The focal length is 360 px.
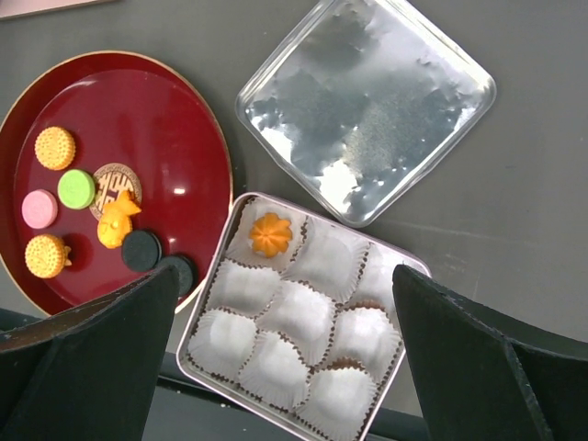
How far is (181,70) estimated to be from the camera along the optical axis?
0.386 m

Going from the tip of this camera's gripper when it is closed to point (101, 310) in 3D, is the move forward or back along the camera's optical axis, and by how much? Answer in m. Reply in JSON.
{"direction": "back", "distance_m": 0.056}

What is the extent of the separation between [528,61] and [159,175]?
0.375 metres

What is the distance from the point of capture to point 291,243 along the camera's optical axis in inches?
13.86

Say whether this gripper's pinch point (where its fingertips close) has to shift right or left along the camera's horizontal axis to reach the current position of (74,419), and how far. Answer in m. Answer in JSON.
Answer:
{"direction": "left", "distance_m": 0.044}

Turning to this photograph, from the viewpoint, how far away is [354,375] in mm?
326

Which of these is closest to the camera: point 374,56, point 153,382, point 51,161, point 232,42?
point 153,382

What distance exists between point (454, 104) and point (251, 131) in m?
0.196

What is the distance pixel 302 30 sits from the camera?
356mm

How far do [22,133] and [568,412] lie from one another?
20.97 inches

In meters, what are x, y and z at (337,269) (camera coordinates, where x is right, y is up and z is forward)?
(0.041, -0.043, 0.340)

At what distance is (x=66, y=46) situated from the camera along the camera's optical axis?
1.363 ft

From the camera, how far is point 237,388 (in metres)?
0.343

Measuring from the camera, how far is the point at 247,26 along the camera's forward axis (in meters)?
0.371

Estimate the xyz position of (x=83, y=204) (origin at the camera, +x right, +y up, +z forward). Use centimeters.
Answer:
(-23.6, 2.1, 40.0)

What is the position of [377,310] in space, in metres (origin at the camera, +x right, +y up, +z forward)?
(0.074, -0.078, 0.320)

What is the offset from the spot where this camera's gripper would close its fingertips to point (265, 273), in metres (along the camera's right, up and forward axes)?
(-0.024, -0.027, 0.195)

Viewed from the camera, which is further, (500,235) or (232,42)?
(232,42)

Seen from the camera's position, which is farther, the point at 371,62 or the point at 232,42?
the point at 232,42

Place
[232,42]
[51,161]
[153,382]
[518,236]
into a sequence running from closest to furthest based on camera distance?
[153,382] < [518,236] < [232,42] < [51,161]

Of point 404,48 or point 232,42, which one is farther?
point 232,42

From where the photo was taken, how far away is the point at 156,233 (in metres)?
0.392

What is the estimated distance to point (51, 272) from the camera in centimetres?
38.9

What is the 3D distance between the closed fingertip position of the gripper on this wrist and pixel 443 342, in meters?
0.068

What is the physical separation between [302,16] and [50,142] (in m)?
0.312

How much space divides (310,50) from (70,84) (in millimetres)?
279

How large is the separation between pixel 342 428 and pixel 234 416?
12.1cm
